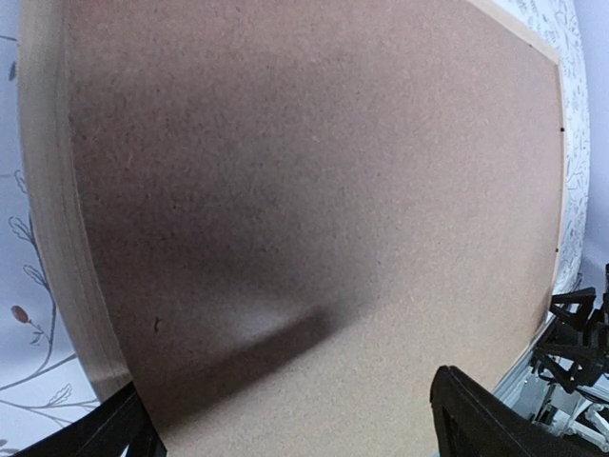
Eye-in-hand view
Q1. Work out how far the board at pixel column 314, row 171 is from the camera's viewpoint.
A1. 12.5 centimetres

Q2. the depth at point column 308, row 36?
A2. 11.6 centimetres

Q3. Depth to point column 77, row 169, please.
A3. 8.6 centimetres

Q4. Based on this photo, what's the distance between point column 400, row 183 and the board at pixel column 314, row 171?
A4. 4.7 centimetres

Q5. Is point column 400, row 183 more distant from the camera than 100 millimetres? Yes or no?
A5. Yes

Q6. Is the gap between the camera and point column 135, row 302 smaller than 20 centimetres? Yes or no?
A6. Yes

